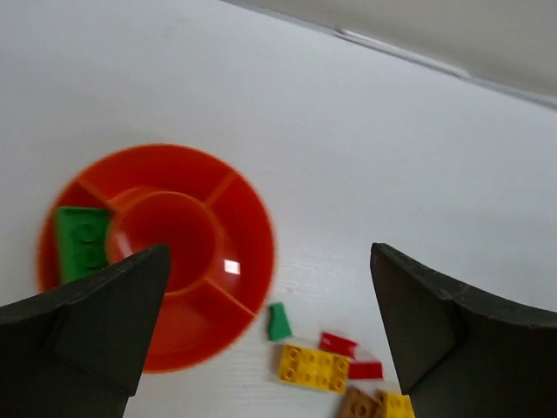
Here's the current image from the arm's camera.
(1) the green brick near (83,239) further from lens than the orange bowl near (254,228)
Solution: No
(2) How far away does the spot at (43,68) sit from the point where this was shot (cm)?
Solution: 31.7 cm
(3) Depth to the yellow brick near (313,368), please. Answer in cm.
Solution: 30.1 cm
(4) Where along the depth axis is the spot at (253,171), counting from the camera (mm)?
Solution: 354 mm
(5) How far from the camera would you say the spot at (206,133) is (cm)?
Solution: 34.9 cm
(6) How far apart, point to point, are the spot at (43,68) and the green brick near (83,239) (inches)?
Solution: 8.6 in
